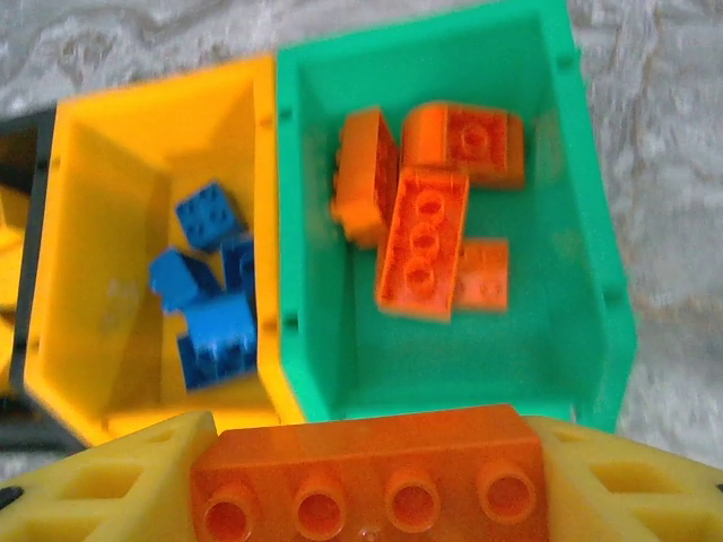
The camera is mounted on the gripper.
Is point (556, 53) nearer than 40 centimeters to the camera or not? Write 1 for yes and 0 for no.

1

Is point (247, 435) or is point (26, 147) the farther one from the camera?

point (26, 147)

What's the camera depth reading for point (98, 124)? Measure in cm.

22.6 centimeters

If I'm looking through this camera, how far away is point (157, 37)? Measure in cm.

32.3 centimeters

